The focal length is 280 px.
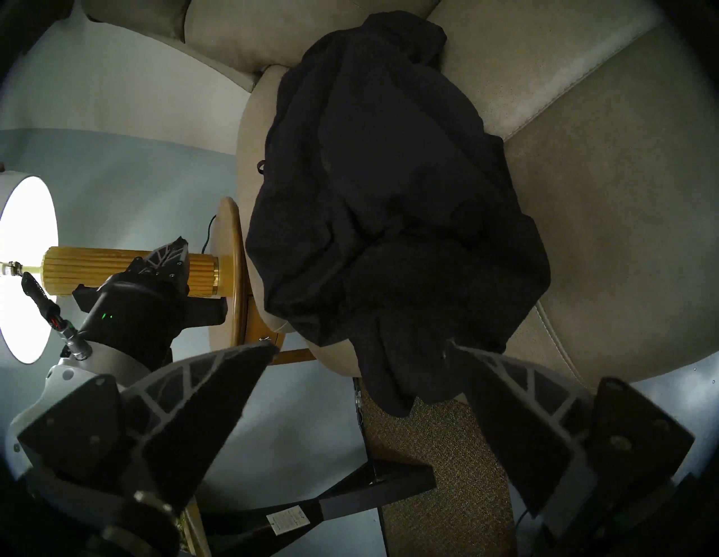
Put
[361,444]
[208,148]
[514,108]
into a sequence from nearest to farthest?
[514,108] < [361,444] < [208,148]

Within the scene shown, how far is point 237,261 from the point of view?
555 millimetres

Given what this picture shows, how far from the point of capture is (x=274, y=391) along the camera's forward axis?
41.58 inches

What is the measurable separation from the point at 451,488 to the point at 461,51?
1.124m

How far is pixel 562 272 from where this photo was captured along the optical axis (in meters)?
0.206

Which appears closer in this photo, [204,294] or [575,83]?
[575,83]

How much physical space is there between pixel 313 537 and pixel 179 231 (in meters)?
1.376

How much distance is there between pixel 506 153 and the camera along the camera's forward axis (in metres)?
0.251

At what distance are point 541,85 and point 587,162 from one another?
0.098 m

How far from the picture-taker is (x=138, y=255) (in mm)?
607

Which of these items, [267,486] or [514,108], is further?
[267,486]

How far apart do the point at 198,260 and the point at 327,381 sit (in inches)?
30.68

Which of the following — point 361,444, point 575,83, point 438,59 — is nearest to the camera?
point 575,83

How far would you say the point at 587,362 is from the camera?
0.666 feet

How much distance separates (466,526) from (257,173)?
1.145 m

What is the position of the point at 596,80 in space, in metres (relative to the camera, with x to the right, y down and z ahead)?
(0.203, -0.163, 0.174)

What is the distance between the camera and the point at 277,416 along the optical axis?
1024 mm

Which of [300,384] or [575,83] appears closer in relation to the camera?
[575,83]

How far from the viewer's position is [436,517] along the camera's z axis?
32.72 inches

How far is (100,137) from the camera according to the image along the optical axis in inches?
39.04

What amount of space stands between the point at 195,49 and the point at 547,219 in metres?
0.666

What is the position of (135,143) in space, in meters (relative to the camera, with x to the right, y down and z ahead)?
(-1.015, -0.598, 1.085)

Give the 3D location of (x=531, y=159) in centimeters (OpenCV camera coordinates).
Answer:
(15.6, -10.1, 22.4)
